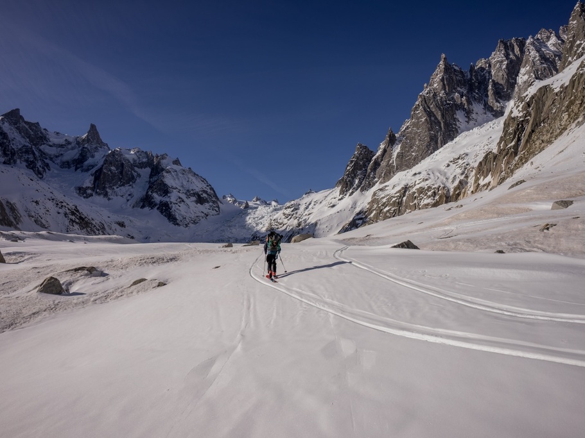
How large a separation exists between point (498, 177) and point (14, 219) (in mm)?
97389

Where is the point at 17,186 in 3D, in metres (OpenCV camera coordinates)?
(-63.67, -7.45, 67.76)

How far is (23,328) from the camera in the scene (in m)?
8.15

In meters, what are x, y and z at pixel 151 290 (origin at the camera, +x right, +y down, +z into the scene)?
(-5.82, 2.95, 11.96)

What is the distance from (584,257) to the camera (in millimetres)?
10333

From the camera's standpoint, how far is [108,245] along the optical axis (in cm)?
3142

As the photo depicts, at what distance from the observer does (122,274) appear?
15566 millimetres

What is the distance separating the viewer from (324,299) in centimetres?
759

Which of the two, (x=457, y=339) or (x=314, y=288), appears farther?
(x=314, y=288)

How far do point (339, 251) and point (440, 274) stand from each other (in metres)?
9.63

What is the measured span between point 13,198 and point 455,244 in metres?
83.0

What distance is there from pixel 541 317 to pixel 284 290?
6237mm

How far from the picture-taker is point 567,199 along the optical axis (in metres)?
18.8

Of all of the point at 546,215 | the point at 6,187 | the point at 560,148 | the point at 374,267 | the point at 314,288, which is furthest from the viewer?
the point at 6,187

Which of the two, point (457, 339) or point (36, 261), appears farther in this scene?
point (36, 261)

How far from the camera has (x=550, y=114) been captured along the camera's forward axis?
51.6m

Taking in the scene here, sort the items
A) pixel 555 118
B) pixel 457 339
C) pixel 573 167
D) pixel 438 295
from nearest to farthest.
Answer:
pixel 457 339 → pixel 438 295 → pixel 573 167 → pixel 555 118

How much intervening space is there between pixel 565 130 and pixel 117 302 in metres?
60.4

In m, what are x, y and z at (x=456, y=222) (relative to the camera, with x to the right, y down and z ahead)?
(14.91, 0.35, 25.50)

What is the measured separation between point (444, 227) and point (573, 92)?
48624 mm

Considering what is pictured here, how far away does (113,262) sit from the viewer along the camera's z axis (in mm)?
18212

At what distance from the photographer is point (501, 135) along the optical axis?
215 ft

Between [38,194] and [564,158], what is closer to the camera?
[564,158]
